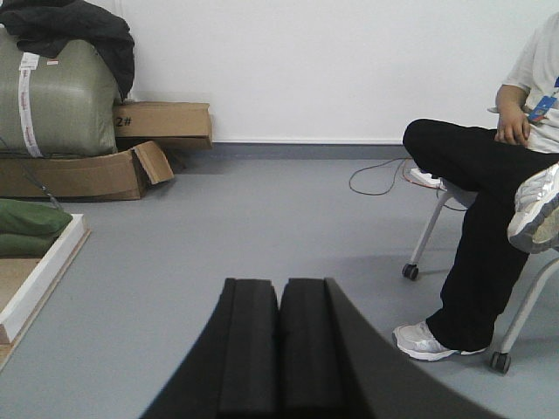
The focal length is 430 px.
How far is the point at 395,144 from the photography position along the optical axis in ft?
8.581

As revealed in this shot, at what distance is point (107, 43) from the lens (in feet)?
6.879

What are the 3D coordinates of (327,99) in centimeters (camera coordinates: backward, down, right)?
(-248.6, -55.3, 28.2)

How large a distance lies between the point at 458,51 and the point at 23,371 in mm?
2405

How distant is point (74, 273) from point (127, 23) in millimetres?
1365

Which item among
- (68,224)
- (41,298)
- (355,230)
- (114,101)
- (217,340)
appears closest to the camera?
(217,340)

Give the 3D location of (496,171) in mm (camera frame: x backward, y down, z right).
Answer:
(-1027, -58, 513)

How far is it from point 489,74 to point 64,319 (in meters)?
2.387

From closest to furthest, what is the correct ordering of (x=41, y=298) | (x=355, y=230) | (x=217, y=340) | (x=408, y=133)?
1. (x=217, y=340)
2. (x=408, y=133)
3. (x=41, y=298)
4. (x=355, y=230)

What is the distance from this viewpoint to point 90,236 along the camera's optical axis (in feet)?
5.984

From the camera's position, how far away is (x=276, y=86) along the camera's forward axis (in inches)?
96.10

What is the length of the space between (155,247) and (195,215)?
293 mm

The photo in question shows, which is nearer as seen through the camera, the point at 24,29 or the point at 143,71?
the point at 24,29

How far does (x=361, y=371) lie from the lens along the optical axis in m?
0.080

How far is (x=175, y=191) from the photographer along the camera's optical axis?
2.222m

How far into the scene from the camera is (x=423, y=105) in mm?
2518

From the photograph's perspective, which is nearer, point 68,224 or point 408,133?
point 408,133

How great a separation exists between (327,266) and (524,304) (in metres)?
0.680

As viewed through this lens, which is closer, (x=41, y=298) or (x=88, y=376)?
(x=88, y=376)

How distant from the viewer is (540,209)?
34.76 inches

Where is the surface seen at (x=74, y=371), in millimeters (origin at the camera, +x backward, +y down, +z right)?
(-1203, 483, -561)

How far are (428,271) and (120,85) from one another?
1.716 meters

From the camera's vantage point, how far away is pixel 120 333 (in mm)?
1335
